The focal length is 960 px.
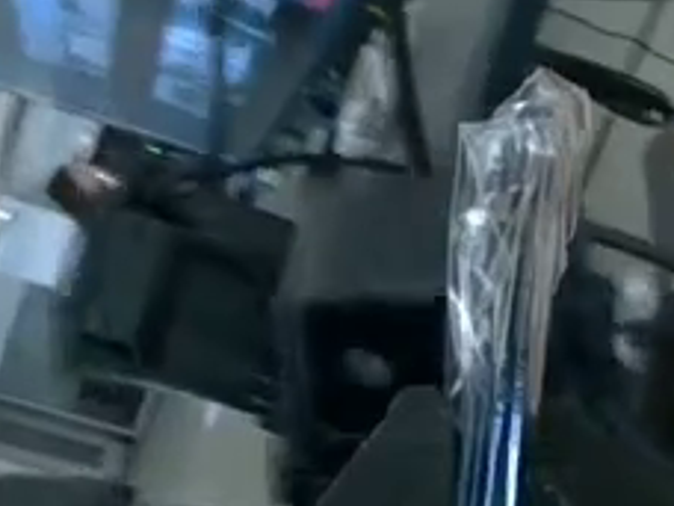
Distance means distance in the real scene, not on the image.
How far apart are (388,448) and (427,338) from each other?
0.100 metres

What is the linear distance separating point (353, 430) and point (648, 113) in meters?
1.284

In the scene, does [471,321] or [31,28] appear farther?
[31,28]

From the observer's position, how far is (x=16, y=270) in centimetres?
434.9

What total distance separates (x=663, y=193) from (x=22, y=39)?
144.9 centimetres

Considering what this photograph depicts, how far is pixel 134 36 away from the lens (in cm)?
102.6

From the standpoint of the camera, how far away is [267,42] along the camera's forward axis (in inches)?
38.00

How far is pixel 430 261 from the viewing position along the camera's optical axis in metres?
0.186

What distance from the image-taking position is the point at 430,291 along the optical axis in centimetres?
18.3

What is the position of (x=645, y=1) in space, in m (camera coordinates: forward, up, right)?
(2.860, 0.760, 0.940)

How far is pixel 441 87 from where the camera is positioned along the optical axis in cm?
105.3

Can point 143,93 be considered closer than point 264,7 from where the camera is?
No

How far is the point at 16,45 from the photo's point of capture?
1122 millimetres

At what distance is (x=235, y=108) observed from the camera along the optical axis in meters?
1.135

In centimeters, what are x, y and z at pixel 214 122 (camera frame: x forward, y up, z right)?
(119.1, 15.9, -14.8)

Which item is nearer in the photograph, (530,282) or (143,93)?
(530,282)

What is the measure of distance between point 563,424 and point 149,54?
1014 millimetres
